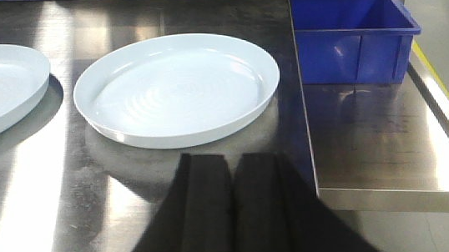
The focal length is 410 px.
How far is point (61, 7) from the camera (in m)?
0.62
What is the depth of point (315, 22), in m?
1.34
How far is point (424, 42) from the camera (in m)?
1.83
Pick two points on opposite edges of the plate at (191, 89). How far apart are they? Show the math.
Real size ≈ 17.5 cm
Opposite edges: (74, 101), (278, 81)
Size in pixels = √((278 − 74)² + (101 − 81)²) = 205 px
